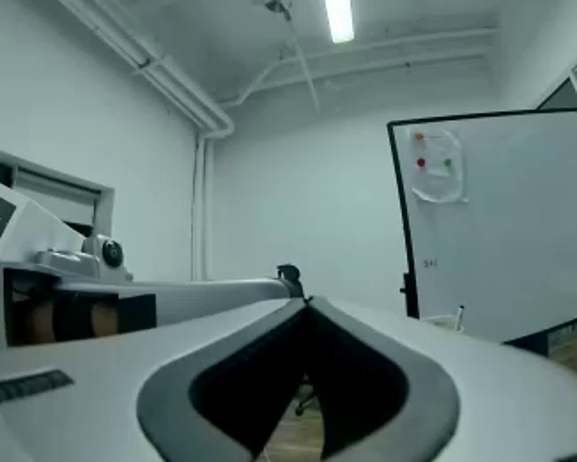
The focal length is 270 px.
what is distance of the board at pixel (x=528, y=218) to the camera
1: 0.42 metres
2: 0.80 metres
2: 0.80 metres
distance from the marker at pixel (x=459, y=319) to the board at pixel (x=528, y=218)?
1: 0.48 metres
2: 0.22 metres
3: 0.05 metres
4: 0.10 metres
1: 0.48 metres
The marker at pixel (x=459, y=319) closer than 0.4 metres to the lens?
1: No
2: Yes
1: No
